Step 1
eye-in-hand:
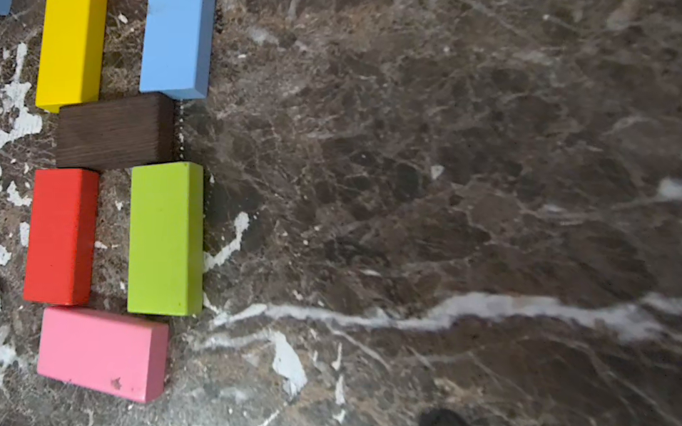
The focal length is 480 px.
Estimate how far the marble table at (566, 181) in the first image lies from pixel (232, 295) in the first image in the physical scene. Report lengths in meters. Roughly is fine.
0.13 meters.
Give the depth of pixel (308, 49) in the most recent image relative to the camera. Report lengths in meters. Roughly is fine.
0.20 meters.
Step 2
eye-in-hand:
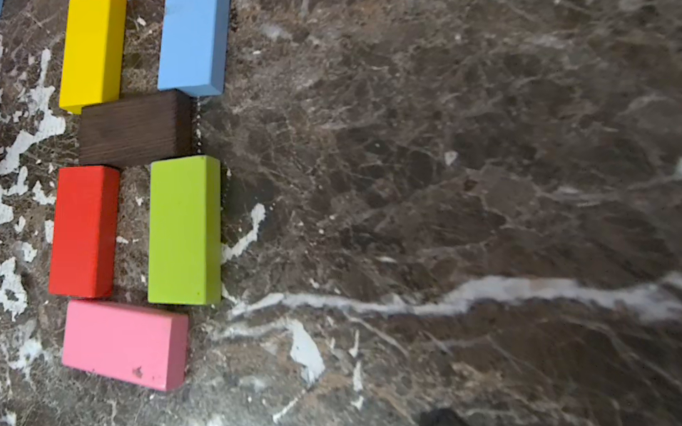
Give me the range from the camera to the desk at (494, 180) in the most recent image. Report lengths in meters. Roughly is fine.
0.19 meters.
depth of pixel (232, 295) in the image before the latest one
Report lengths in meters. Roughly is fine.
0.20 meters.
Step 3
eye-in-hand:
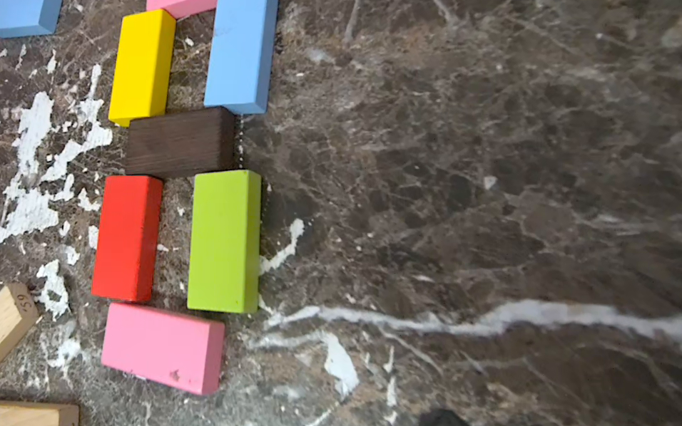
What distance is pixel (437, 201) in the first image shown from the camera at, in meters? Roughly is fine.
0.19 meters.
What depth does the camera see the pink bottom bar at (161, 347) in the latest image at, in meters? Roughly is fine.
0.22 meters.
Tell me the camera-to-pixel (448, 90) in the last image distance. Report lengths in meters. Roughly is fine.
0.21 meters.
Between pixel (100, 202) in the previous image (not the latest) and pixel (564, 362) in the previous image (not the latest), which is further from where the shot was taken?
Pixel (100, 202) in the previous image (not the latest).
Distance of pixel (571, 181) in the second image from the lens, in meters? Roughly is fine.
0.19 meters.
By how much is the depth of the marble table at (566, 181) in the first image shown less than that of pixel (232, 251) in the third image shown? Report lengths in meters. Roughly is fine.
0.03 meters.
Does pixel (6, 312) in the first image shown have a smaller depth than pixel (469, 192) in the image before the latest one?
No.
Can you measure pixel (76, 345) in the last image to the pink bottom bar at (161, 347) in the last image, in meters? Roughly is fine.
0.07 meters.
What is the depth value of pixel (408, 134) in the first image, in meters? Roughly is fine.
0.20 meters.
